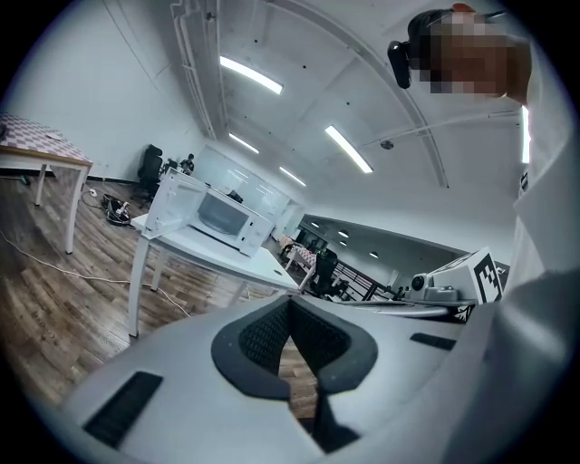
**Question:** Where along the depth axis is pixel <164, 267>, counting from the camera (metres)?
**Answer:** ~1.15 metres

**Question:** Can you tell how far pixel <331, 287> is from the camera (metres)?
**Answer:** ~2.24 metres

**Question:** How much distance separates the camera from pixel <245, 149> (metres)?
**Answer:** ~5.11 metres

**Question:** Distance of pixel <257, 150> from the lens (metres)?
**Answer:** ~4.53 metres

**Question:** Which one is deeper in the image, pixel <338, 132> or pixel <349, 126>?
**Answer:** Pixel <349, 126>

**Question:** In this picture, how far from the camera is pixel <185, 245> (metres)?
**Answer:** ~0.48 metres

